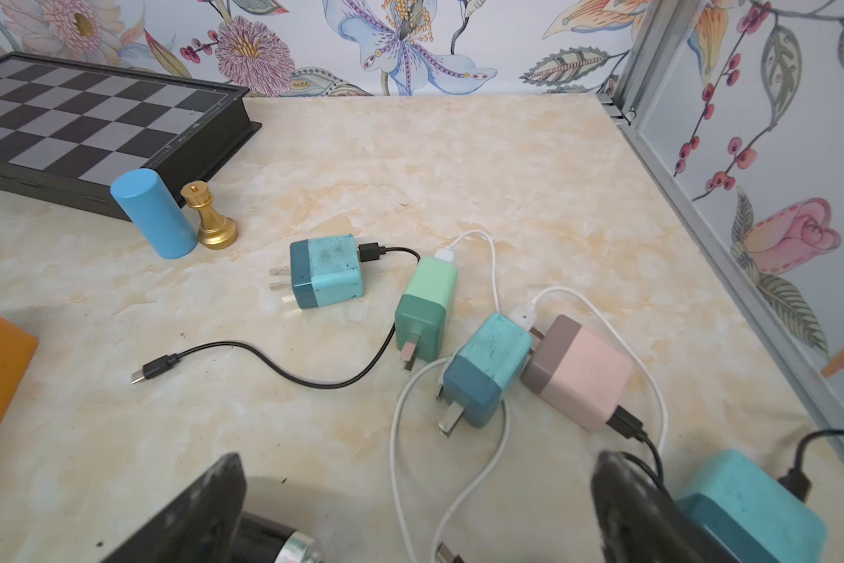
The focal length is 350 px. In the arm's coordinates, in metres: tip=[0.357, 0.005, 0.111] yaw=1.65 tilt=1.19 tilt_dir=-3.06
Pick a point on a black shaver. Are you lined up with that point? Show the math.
Black shaver: at (272, 560)
Where the gripper would land if lowered straight down: (418, 537)
Offset right in the image ≈ -0.057 m
Offset up in the image ≈ -0.012 m
Image right, in the arm's axes = (cos(yaw), sin(yaw)) = (cos(1.65), sin(1.65)) = (-0.079, 0.997)
Image up, in the arm's axes = (-sin(yaw), cos(yaw)) = (-0.997, -0.079)
Move = offset right · image right + offset up · image up = -0.057 · (-0.079, 0.997) + (-0.012) · (-0.997, -0.079) = (0.016, -0.056) m
New position = tip + move = (0.357, 0.005) + (0.016, -0.056) = (0.373, -0.051) m
Distance to move = √(0.016² + (-0.056)²) = 0.058 m
Lined up (within 0.02 m)? 0.058 ≥ 0.02, so no
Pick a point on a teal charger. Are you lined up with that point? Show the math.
Teal charger: at (326, 271)
Where the gripper would land if lowered straight down: (418, 537)
Offset right in the image ≈ -0.062 m
Offset up in the image ≈ 0.131 m
Image right, in the arm's axes = (cos(yaw), sin(yaw)) = (cos(1.65), sin(1.65)) = (-0.079, 0.997)
Image up, in the arm's axes = (-sin(yaw), cos(yaw)) = (-0.997, -0.079)
Move = offset right · image right + offset up · image up = -0.062 · (-0.079, 0.997) + 0.131 · (-0.997, -0.079) = (-0.126, -0.072) m
New position = tip + move = (0.357, 0.005) + (-0.126, -0.072) = (0.231, -0.067) m
Distance to move = √((-0.126)² + (-0.072)²) = 0.145 m
Lined up (within 0.02 m)? 0.145 ≥ 0.02, so no
